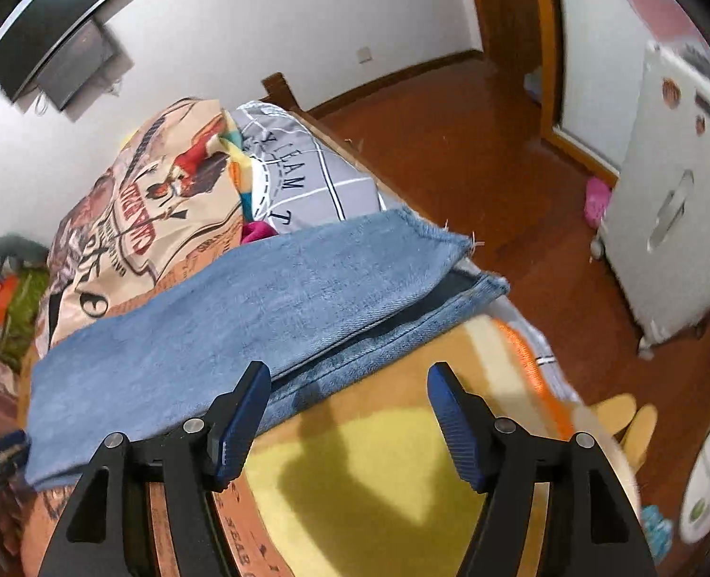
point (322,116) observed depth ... 142.7cm
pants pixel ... (243,314)
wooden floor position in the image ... (474,148)
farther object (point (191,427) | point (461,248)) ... point (461,248)
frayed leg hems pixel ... (455,261)
